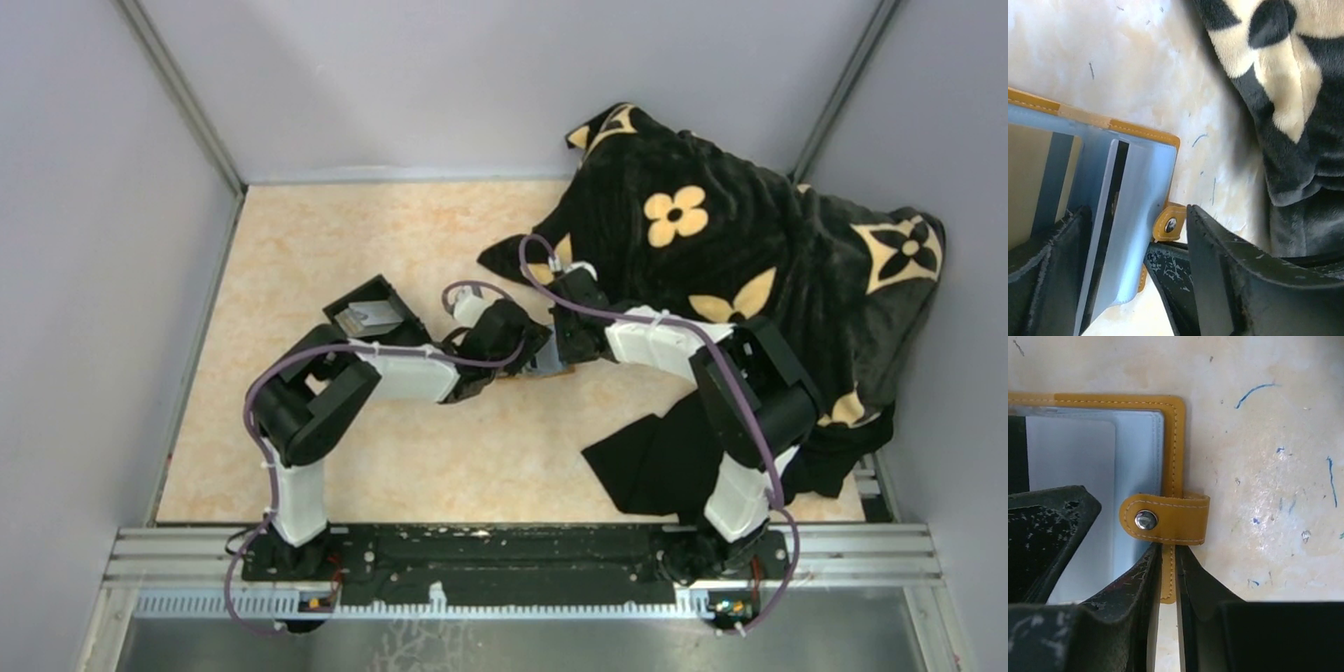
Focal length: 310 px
- end effector to the blanket at column 1343, row 129 axial (centimeters): 6
- the credit cards at column 1144, row 193 z distance from camera (centimeters): 17
- left or right the blanket at column 1343, row 129: right
